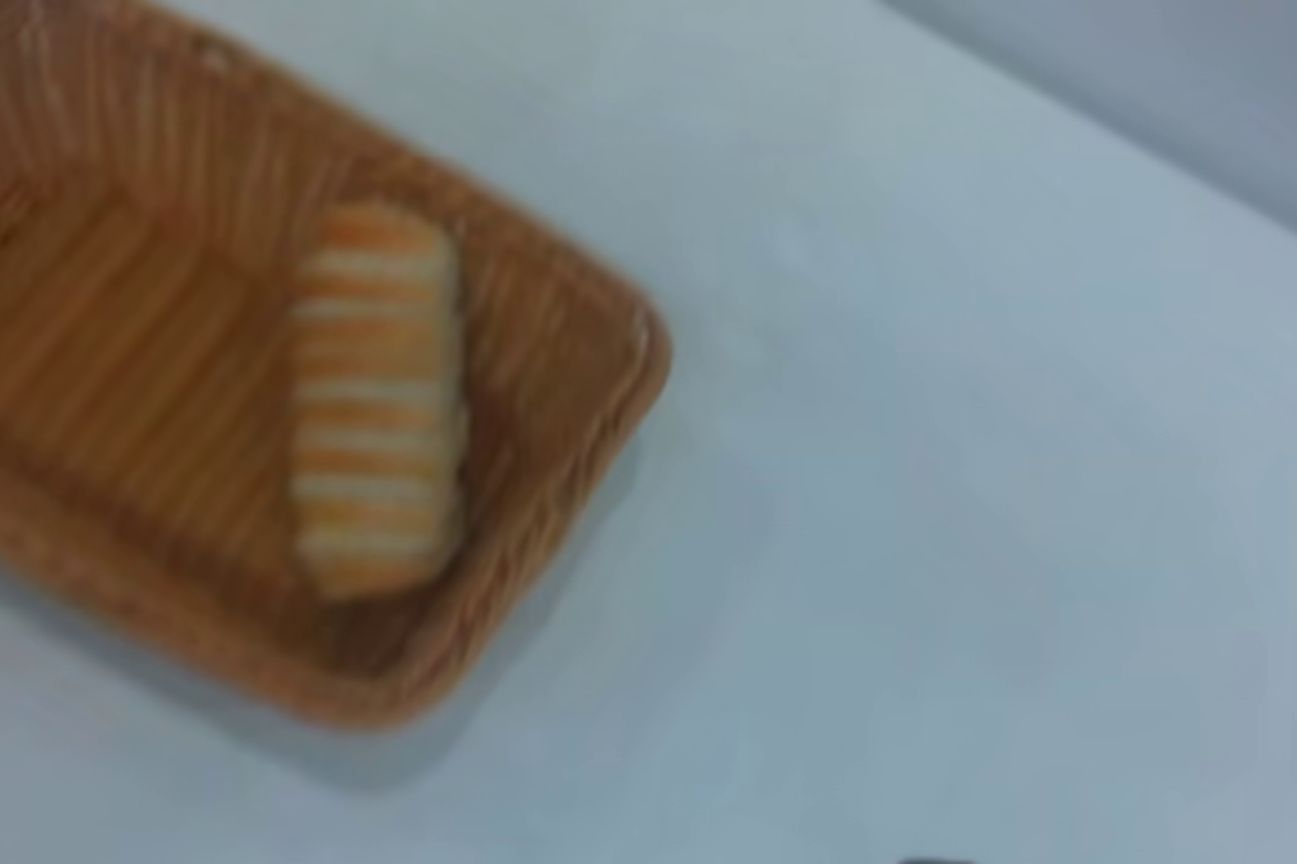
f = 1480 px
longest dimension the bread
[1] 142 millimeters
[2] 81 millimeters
[1]

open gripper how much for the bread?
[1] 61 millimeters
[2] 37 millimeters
[1]

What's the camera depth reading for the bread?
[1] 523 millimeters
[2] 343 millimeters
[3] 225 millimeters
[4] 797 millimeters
[1]

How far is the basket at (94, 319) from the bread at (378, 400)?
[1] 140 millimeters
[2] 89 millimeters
[1]

